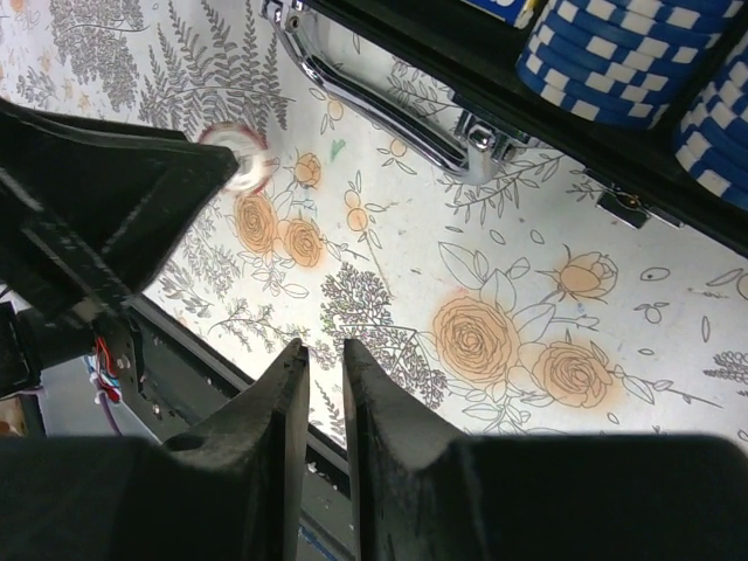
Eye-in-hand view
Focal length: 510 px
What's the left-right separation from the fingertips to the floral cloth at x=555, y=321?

3.4 in to the right

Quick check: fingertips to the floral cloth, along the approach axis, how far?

around 1.2 in

